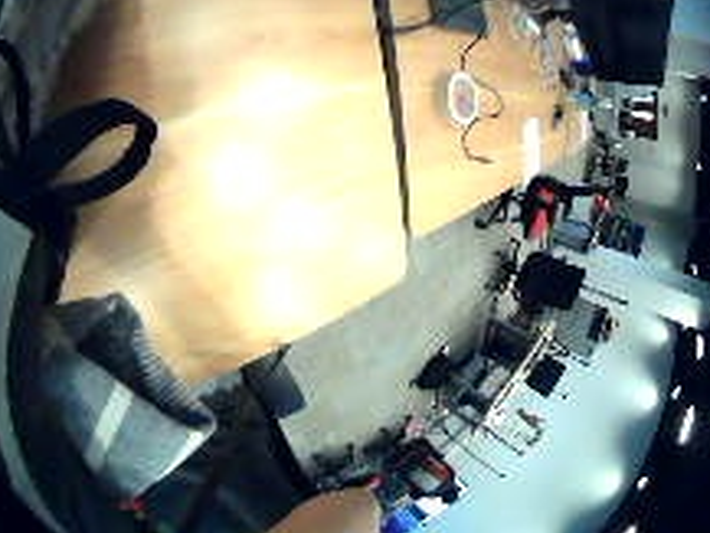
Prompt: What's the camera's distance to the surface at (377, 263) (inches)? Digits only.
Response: 14.6

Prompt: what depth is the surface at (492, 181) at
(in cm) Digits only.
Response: 52.2

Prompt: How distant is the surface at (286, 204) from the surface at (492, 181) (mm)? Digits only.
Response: 493

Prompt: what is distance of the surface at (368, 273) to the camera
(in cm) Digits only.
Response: 37.1

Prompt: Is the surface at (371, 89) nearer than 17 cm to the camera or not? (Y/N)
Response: N

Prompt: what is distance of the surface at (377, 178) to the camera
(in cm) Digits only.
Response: 30.1

